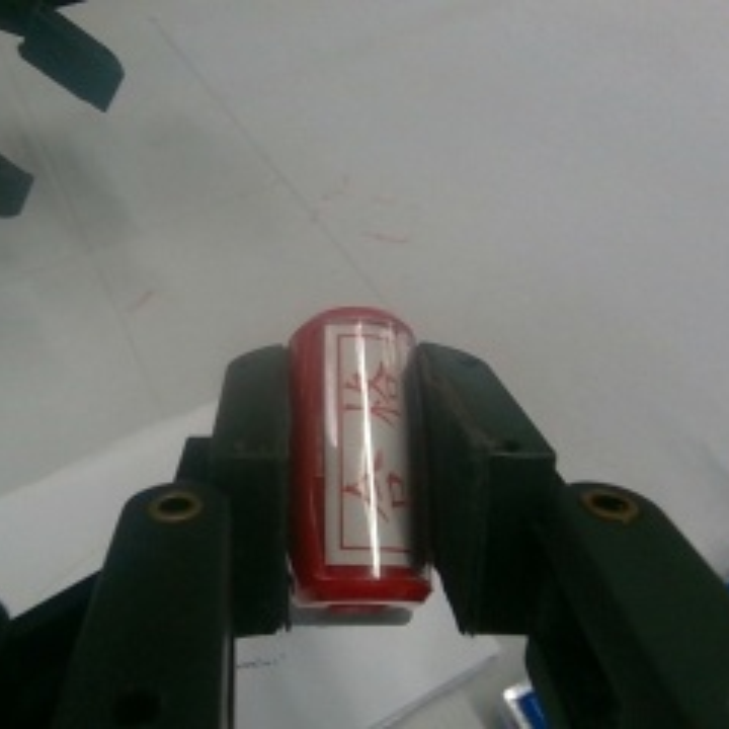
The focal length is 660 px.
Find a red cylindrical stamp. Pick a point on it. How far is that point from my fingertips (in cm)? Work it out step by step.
Where the fingertips would meet: at (345, 402), depth ≈ 11.2 cm
Red cylindrical stamp: at (359, 554), depth ≈ 8.7 cm
Forward = object depth − fingertip depth = 8.7 − 11.2 = -2.5 cm
Right of the fingertips ≈ 0.0 cm
Down from the fingertips ≈ 1.8 cm
Total distance = √(forward² + right² + down²) = √((-2.5)² + 0.0² + 1.8²) = 3.1 cm
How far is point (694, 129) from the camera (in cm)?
30.2
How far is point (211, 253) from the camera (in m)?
0.273
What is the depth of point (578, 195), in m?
0.278
